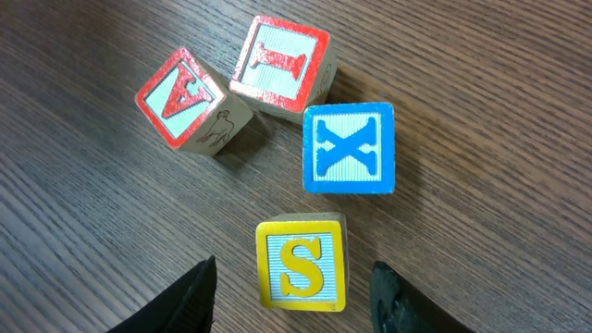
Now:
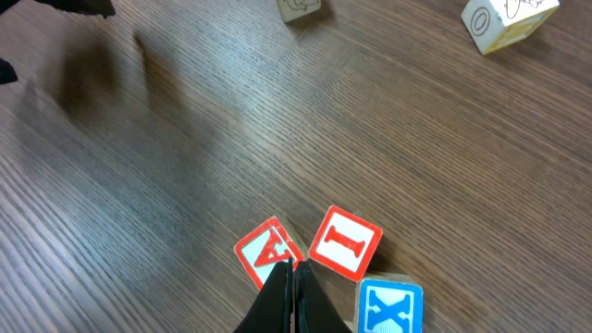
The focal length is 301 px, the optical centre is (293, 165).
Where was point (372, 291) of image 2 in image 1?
[320, 122]
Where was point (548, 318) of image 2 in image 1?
[586, 147]
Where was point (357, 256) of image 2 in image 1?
[297, 78]
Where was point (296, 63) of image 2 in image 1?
out of view
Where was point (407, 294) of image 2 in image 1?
[371, 117]
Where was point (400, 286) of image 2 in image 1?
[360, 107]
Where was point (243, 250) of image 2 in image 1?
[147, 100]
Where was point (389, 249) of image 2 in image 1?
[356, 91]
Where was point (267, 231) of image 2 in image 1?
[175, 69]
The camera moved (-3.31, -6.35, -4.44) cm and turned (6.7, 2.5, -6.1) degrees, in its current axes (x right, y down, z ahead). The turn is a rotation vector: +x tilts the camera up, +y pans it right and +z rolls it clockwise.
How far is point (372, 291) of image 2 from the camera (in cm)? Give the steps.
In image 1: (320, 122)
Lens distortion: small
With the camera's turn undone = (320, 122) rotated by (-6.7, -2.5, 6.1) degrees = (309, 160)
Disparity in y = 160 - 291 = -131 px
Pixels from centre = 160 - 165 = -5 px
Depth = (focal length × move down - pixels from centre × move ahead) / disparity = (301 × (-6.35) - (-5) × (-4.44)) / (-131) = (-1911.35 - 22.2) / (-131) = -1933.55 / (-131) = 14.8 cm
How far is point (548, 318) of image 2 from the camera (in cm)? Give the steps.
In image 1: (586, 147)
Lens distortion: small
With the camera's turn undone = (586, 147) rotated by (-6.7, -2.5, 6.1) degrees = (561, 212)
Disparity in y = 212 - 318 = -106 px
Pixels from centre = 212 - 165 = 47 px
Depth = (focal length × move down - pixels from centre × move ahead) / disparity = (301 × (-6.35) - 47 × (-4.44)) / (-106) = (-1911.35 - (-208.68)) / (-106) = -1702.67 / (-106) = 16.1 cm
